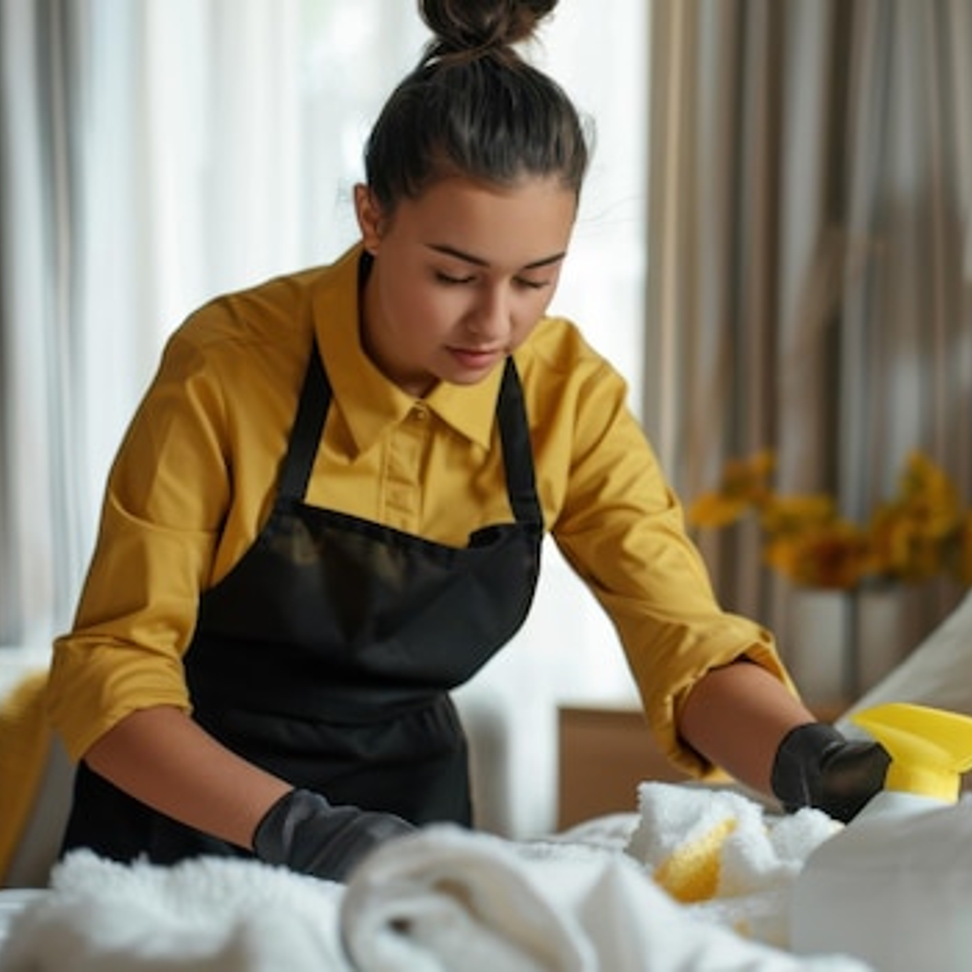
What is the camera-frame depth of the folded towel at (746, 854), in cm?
140.1
